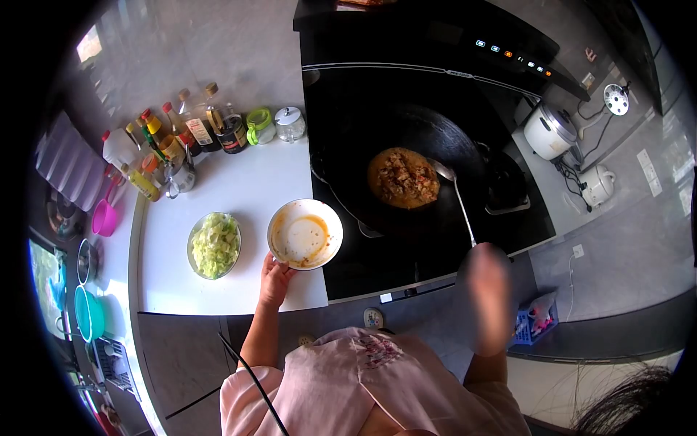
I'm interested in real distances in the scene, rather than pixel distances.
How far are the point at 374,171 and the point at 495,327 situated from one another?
458 millimetres

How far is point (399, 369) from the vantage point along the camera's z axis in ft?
0.802

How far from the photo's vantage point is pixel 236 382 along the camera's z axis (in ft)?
0.825

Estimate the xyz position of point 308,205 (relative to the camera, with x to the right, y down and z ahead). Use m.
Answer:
(-0.161, -0.030, 0.564)

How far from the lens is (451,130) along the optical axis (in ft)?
1.878

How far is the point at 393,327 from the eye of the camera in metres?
1.238

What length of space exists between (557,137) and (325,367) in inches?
44.09

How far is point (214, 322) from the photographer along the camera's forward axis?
89.0 centimetres

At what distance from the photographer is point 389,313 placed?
1245 millimetres

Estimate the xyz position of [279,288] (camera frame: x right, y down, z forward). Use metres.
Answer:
(-0.206, 0.161, 0.455)

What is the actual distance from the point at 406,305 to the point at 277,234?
1008 millimetres

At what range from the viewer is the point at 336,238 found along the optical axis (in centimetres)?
54.2

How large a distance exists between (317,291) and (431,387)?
0.359 metres

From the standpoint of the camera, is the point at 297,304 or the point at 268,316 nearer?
the point at 268,316

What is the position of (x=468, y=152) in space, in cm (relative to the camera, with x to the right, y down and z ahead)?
(26.6, -17.5, 55.1)

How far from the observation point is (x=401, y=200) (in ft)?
1.835

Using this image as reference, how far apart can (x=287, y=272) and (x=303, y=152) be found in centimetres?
37.0

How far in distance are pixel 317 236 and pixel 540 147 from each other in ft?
3.406

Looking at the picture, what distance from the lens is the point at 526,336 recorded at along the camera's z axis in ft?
3.654
